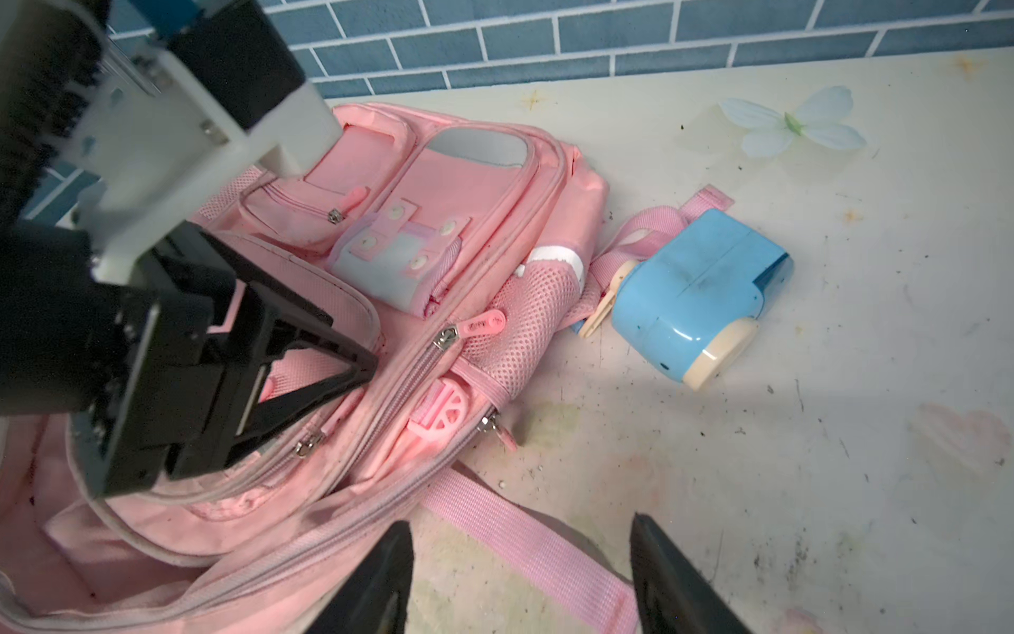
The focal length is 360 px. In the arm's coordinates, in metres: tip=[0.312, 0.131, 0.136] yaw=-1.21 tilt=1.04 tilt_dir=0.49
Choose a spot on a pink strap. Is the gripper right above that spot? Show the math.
Pink strap: pixel (526, 544)
Spot straight below the gripper: (560, 552)
Gap right in the picture ≈ -0.019 m
Gap up in the picture ≈ 0.004 m
Picture right, in the arm's axes = (cos(yaw), sin(yaw)) = (cos(-1.21), sin(-1.21)) = (0.353, -0.936)
Picture up, in the arm's axes = (-sin(yaw), cos(yaw)) = (0.936, 0.353)
Move = gap right × picture right + gap up × picture up = -0.019 × (0.353, -0.936) + 0.004 × (0.936, 0.353) = (-0.003, 0.019) m
New position = tip + move = (0.312, 0.131) + (-0.003, 0.019) = (0.309, 0.150) m
Length of the move = √((-0.003)² + 0.019²) = 0.019 m
Lined up (within 0.02 m)? 0.019 < 0.02, so yes
